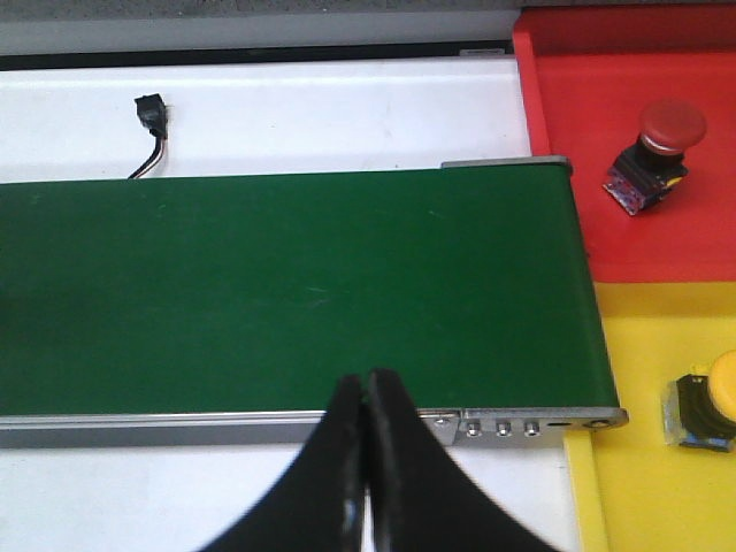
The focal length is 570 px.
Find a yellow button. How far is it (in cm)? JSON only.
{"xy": [721, 380], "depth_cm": 27.2}
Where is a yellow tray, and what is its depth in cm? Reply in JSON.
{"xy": [648, 495], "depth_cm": 31.5}
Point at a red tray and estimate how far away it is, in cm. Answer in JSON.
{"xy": [593, 63], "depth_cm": 47.6}
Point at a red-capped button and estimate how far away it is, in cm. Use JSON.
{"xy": [673, 125], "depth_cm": 34.6}
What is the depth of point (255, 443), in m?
0.339
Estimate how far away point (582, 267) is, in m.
0.315
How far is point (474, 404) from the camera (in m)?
0.280
